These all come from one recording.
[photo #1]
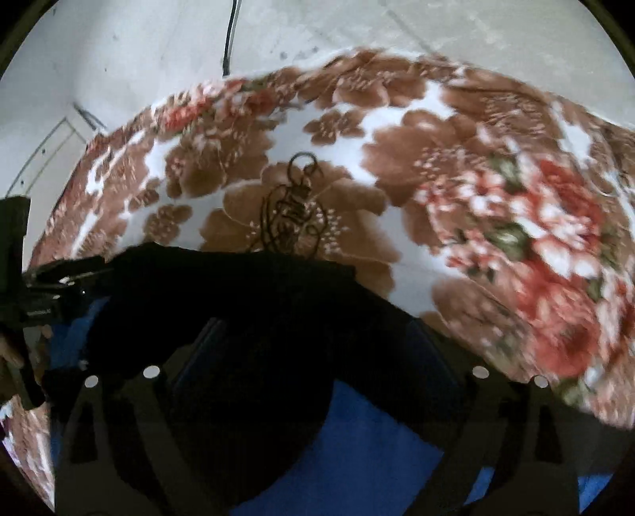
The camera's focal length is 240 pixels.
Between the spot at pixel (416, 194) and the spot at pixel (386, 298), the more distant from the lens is the spot at pixel (416, 194).
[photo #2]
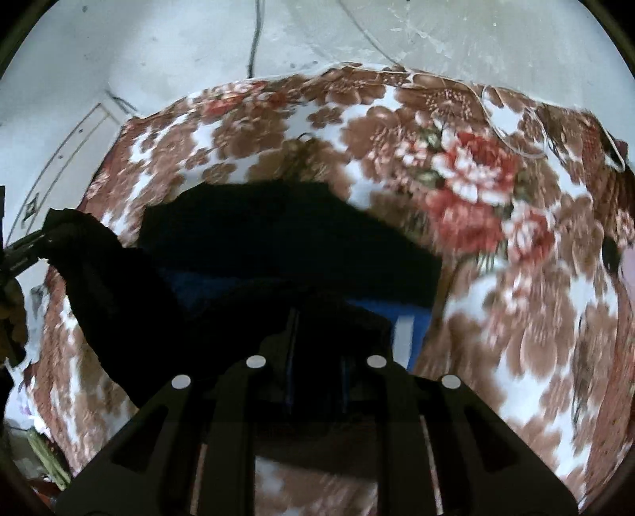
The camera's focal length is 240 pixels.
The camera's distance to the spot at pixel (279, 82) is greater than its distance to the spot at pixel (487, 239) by 0.224m.
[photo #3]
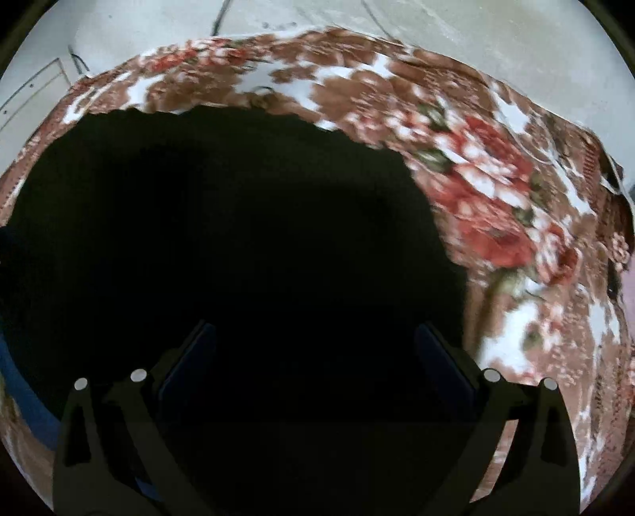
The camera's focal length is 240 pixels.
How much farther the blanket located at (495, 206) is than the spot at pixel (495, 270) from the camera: 0.051m.
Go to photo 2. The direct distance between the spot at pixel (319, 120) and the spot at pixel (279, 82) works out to 0.217m.
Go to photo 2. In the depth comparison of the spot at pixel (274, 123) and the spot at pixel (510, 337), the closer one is the spot at pixel (510, 337).
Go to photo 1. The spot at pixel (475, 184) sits 0.225m from the camera.
